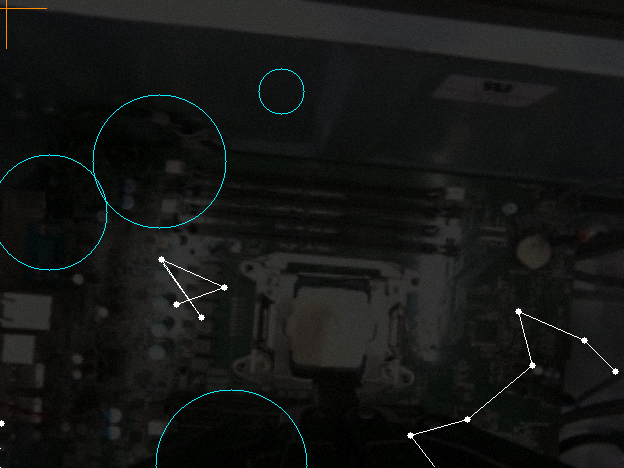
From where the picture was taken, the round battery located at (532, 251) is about 22 cm away.
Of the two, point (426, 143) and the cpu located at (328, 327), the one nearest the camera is point (426, 143).
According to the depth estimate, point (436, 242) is 22 cm from the camera.
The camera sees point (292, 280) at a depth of 21 cm.
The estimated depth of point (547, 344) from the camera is 23 cm.
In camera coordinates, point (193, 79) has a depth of 13 cm.
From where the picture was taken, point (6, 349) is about 18 cm away.
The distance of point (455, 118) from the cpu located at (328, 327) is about 13 cm.
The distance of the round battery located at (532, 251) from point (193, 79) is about 20 cm.
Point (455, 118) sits 14 cm from the camera.
